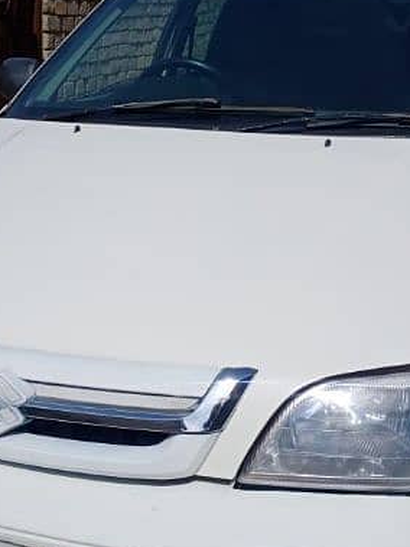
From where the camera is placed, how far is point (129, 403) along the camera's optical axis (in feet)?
4.99

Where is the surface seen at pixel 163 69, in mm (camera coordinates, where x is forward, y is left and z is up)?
(2859, 133, 660)

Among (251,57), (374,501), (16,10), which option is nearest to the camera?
(374,501)

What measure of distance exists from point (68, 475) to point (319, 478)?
427 millimetres

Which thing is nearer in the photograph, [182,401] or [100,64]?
[182,401]

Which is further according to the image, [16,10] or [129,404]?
[16,10]

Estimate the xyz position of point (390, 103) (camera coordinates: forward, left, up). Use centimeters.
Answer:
(243, -51, 47)

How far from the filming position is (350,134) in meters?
2.29

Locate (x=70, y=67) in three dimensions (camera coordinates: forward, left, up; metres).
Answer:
(2.93, 0.45, 0.69)

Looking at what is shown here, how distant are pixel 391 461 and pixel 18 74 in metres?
2.13

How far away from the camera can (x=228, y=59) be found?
276 centimetres

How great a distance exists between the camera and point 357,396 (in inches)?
60.1

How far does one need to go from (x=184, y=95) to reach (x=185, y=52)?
50 cm

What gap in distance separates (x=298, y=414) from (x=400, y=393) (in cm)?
18

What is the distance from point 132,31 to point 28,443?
2.12 m

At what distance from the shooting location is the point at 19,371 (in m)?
1.58

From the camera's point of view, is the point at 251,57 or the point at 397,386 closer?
the point at 397,386

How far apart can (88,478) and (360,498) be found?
456 millimetres

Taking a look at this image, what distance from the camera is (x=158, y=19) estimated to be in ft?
10.8

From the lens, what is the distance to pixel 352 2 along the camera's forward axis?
2.75m

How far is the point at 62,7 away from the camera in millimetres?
8959

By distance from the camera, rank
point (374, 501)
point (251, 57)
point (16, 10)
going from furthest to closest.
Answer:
point (16, 10)
point (251, 57)
point (374, 501)

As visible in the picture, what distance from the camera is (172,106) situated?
2569 millimetres
